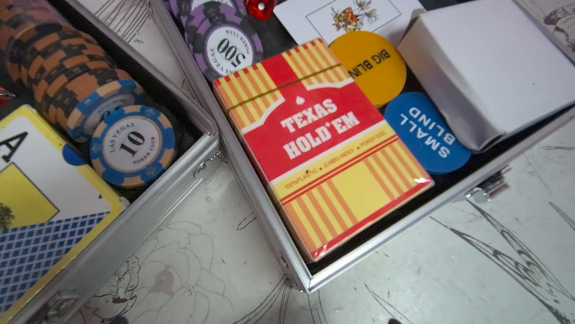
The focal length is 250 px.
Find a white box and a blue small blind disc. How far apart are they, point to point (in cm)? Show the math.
White box: at (494, 65), depth ≈ 12.8 cm
Blue small blind disc: at (424, 135), depth ≈ 13.4 cm
Offset in the image plane ≈ 4.5 cm
Depth offset = 13.4 − 12.8 = 0.6 cm
Straight-line distance = √(offset in the image plane² + depth offset²) = √(4.5² + 0.6²) = 4.5 cm
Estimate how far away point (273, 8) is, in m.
0.169
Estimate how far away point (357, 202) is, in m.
0.107
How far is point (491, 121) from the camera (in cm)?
11.9
